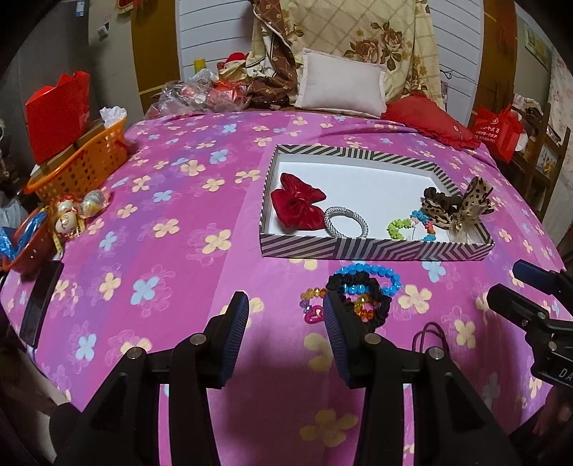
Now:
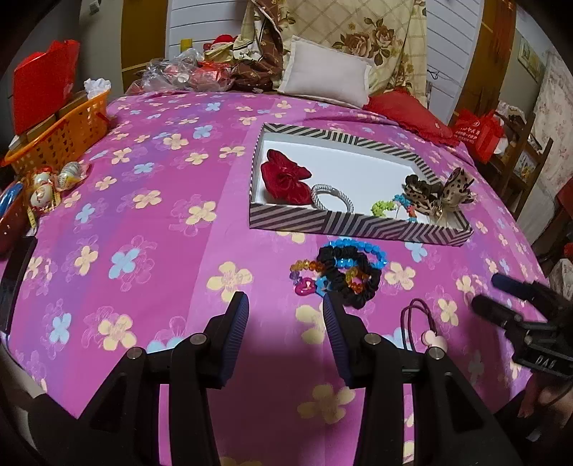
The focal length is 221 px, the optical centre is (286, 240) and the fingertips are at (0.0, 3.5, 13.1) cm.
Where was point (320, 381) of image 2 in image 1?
[323, 407]
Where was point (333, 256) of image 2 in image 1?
[342, 285]
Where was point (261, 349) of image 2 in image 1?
[269, 375]
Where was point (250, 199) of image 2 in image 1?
[260, 229]
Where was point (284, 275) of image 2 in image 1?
[294, 303]
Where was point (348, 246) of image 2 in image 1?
[360, 272]
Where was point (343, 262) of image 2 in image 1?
[355, 289]
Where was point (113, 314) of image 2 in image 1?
[134, 337]
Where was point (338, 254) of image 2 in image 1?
[348, 281]
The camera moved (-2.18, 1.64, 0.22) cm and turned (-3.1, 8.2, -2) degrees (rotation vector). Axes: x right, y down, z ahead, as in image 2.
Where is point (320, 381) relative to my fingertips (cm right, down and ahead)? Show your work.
Match in image 1: (323, 407)
Lens distortion: large, but it mostly cancels out here
Corrected for the turn = (323, 407) rotated by (3.1, -8.2, 2) degrees = (285, 388)
Shift in x = 285 - 320 = -35 px
Pixels from centre = 285 - 286 = -1 px
Depth = (focal length * move right - pixels from centre * move ahead) / shift = (221 * (-2.18) - (-1) * 0.22) / (-35) = (-481.78 - (-0.22)) / (-35) = -481.56 / (-35) = 13.8 cm
Right of the camera ~ 2.5 cm
Down from the camera ~ 10.5 cm
From the fingertips = (right, down, depth) - fingertips = (2.5, 10.5, 13.8) - (0.0, 3.5, 13.1) = (2.5, 7.0, 0.7) cm
If I closed now, would that point be between the fingertips? no
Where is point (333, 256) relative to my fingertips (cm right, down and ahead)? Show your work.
Match in image 1: (342, 285)
Lens distortion: small
Corrected for the turn = (342, 285) rotated by (3.1, -8.2, 2) degrees = (308, 273)
Shift in x = 308 - 333 = -25 px
Pixels from centre = 308 - 286 = 22 px
Depth = (focal length * move right - pixels from centre * move ahead) / shift = (221 * (-2.18) - 22 * 0.22) / (-25) = (-481.78 - 4.84) / (-25) = -486.62 / (-25) = 19.5 cm
Right of the camera = (x - centre x) * depth / focal length = (333 - 286) * 19.5 / 221 = 4.1 cm
Down from the camera = (y - centre y) * depth / focal length = (256 - 240) * 19.5 / 221 = 1.4 cm
From the fingertips = (right, down, depth) - fingertips = (4.1, 1.4, 19.5) - (0.0, 3.5, 13.1) = (4.1, -2.1, 6.4) cm
If I closed now, would that point be between the fingertips? no
